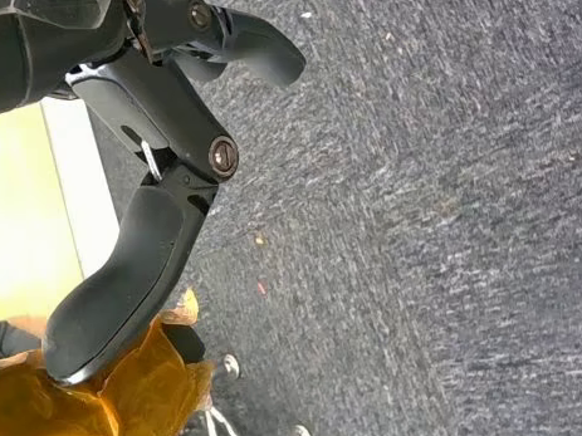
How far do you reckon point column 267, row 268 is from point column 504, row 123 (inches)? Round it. 15 inches
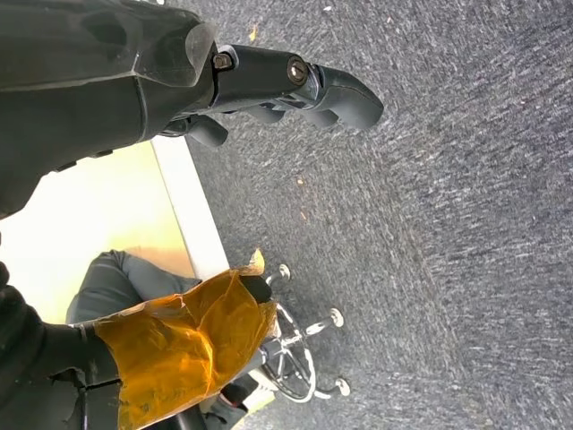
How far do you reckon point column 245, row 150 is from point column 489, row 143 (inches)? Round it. 22 inches
